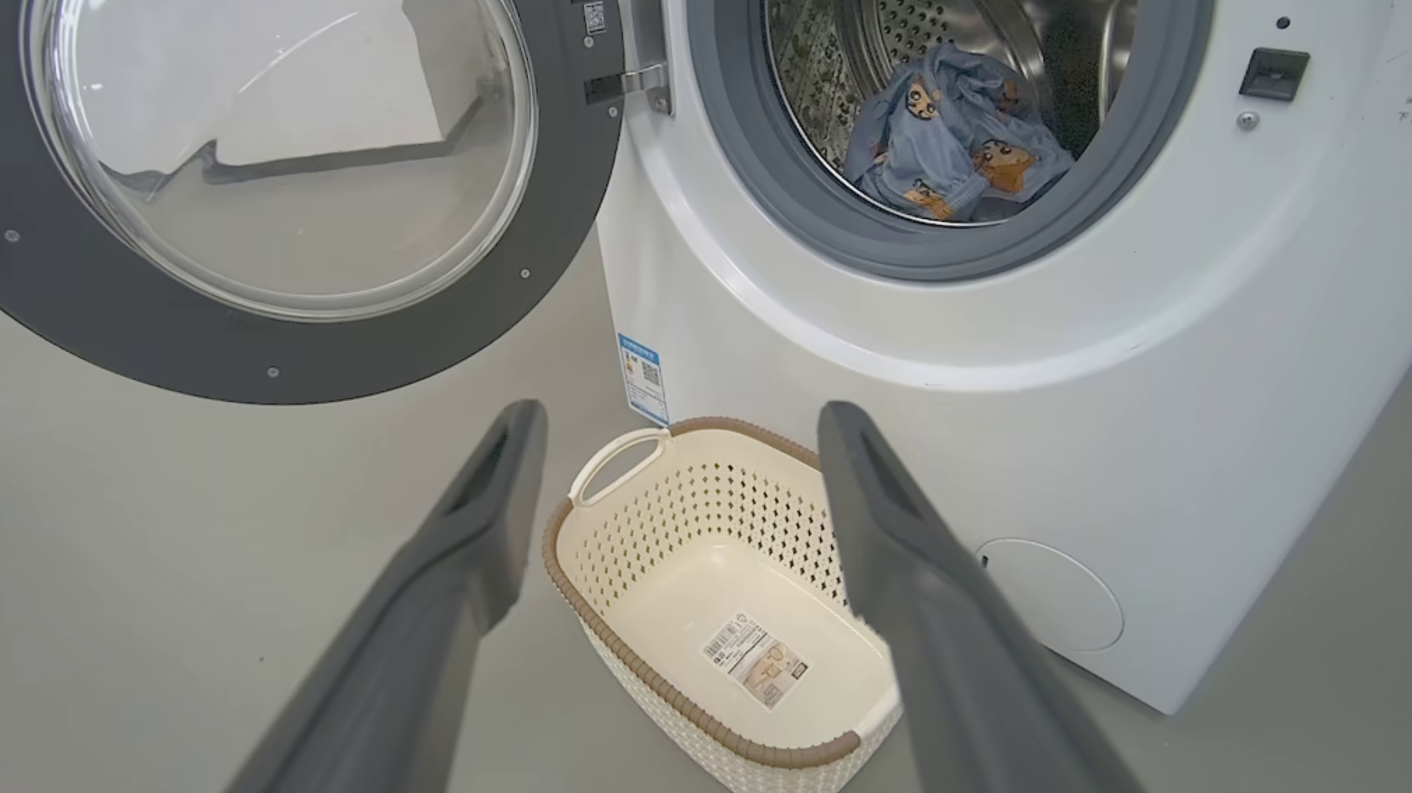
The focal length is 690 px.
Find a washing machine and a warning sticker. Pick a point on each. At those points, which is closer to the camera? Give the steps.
Washing machine: at (278, 57), depth ~ 37.3 cm
Warning sticker: at (745, 648), depth ~ 55.0 cm
Depths: 37.3 < 55.0
Closer to the camera: washing machine
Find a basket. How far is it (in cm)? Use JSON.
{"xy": [689, 557], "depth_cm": 62.7}
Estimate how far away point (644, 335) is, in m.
0.70
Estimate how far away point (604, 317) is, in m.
1.00
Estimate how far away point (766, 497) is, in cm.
59.9
